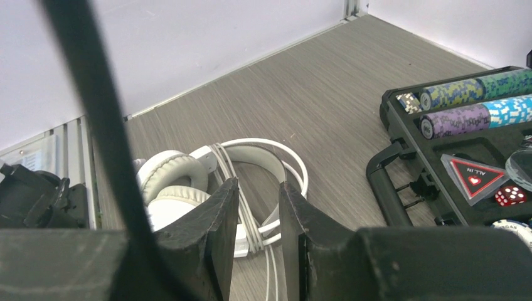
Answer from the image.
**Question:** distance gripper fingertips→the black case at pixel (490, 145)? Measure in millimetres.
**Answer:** Right now, the black case at pixel (490, 145) is 337 mm from the gripper tips.

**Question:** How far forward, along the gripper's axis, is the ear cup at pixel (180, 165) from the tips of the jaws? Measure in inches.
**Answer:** The fingertips would draw even with the ear cup at pixel (180, 165) after a forward move of 5.0 in.

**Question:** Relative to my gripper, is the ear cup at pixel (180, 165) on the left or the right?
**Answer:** Relative to the end effector, the ear cup at pixel (180, 165) falls on the left.

